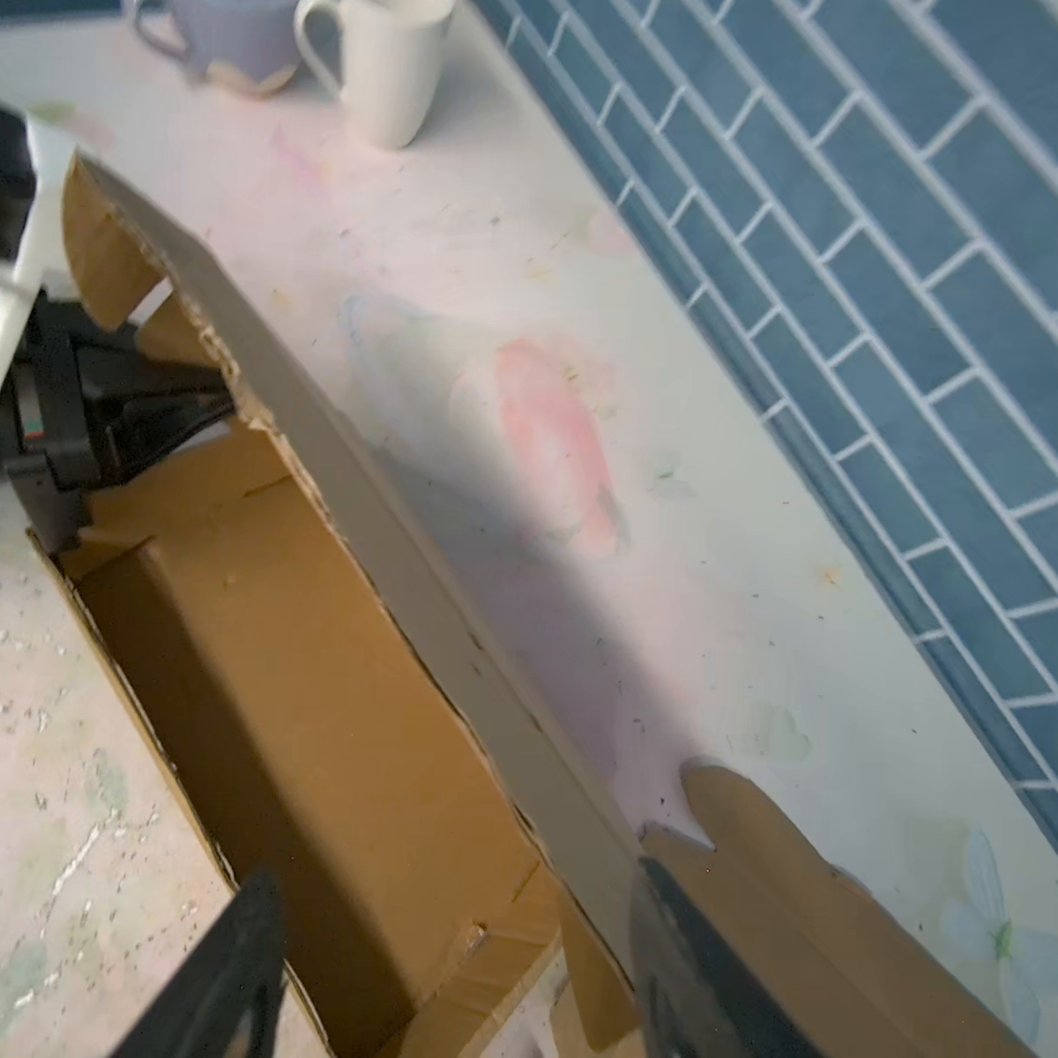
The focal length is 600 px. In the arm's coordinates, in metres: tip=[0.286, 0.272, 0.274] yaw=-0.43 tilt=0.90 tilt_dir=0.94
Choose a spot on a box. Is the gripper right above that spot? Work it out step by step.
Box: pixel (289, 637)
Spot straight below the gripper: (328, 853)
Offset right in the image ~ -0.029 m
Offset up in the image ~ 0.104 m
Image right, in the arm's axes = (cos(yaw), sin(yaw)) = (cos(-0.43), sin(-0.43)) = (0.909, -0.417)
Image up, in the arm's axes = (-sin(yaw), cos(yaw)) = (0.417, 0.909)
Move = offset right * image right + offset up * image up = -0.029 * (0.909, -0.417) + 0.104 * (0.417, 0.909) = (0.017, 0.107) m
New position = tip + move = (0.286, 0.272) + (0.017, 0.107) = (0.303, 0.379) m
Length of the move = sqrt(0.017**2 + 0.107**2) = 0.108 m
Lined up (within 0.02 m)? 0.108 >= 0.02, so no
